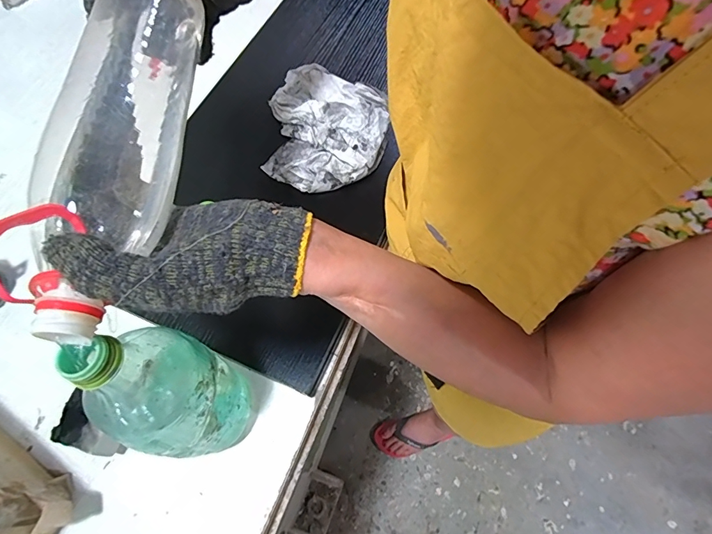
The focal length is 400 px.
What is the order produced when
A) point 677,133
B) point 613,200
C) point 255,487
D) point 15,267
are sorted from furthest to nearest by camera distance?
point 15,267, point 255,487, point 613,200, point 677,133

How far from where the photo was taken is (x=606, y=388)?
198 mm

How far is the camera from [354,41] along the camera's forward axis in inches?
23.38

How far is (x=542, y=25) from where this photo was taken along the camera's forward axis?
0.450ft

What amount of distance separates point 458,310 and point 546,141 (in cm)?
12.6

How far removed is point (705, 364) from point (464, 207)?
0.11 metres

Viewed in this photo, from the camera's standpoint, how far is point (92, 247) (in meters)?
0.20

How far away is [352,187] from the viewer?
0.48m

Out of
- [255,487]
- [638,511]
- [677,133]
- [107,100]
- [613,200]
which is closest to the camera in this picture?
[677,133]

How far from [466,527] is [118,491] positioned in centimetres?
103.9

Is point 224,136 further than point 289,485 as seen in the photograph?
Yes

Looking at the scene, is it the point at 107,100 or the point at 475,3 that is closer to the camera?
the point at 475,3

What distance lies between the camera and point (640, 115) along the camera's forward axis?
0.12 meters

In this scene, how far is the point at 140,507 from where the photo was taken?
1.238ft

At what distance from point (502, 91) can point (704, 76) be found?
0.171 ft

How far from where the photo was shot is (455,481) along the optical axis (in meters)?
1.16

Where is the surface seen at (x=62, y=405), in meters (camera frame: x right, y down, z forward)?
(-0.304, 0.144, 0.419)

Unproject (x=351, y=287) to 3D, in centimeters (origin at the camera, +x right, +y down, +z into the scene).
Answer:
(-0.2, 1.2, 24.2)

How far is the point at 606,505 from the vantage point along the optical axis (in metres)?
1.14

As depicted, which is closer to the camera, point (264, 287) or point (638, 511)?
point (264, 287)

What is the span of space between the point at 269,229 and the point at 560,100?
0.524 feet

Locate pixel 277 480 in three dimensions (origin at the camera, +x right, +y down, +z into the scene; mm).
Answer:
(-74, 200, 381)

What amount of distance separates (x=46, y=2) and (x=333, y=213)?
692 mm
